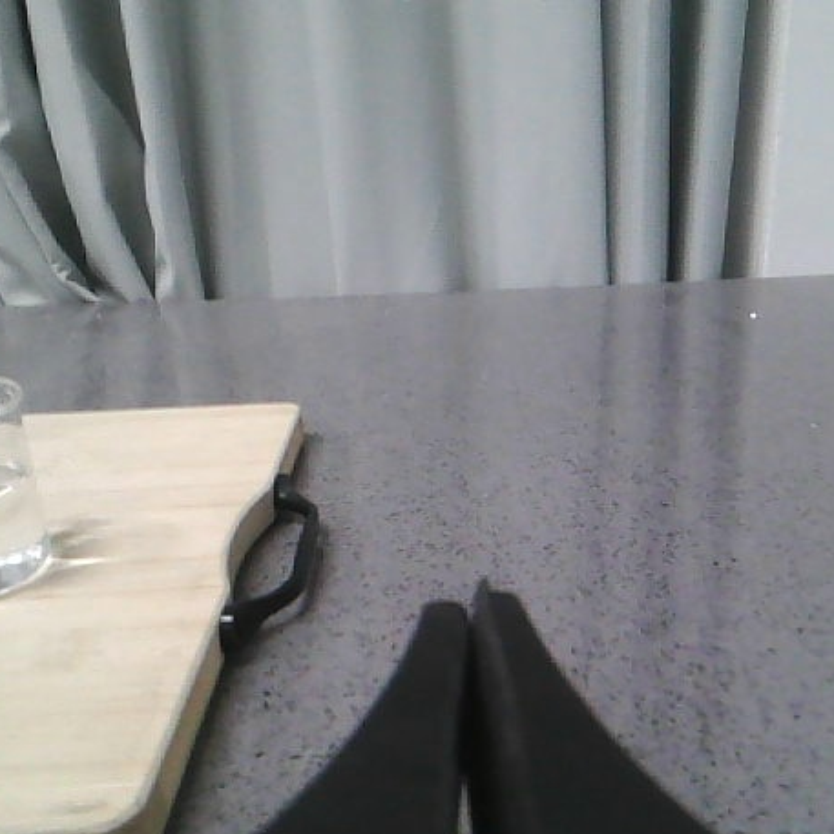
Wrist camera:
**Question:** Compared with the jaws, is the black handle @ (243, 615) on the left or the right? Use a full sentence.
**Answer:** Relative to my fingers, the black handle @ (243, 615) is on my left.

**Question:** How far away along the pointing direction is the black handle @ (243, 615) from the gripper fingertips, in mm? Use a full sentence.
**Answer:** Looking down the gripper's axis, the fingertips are behind the black handle @ (243, 615) by 148 mm.

